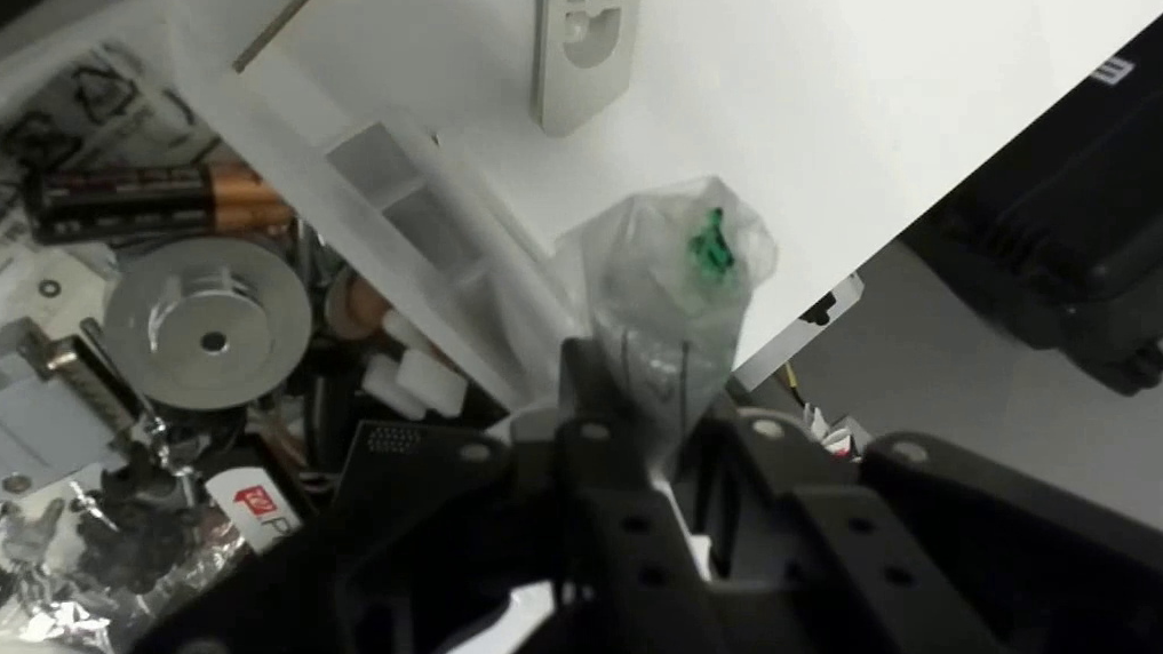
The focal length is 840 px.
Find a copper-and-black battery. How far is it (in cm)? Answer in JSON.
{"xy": [103, 205], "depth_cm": 16.0}
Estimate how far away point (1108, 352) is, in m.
1.03
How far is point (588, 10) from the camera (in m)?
0.29
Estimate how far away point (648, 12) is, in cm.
31.6
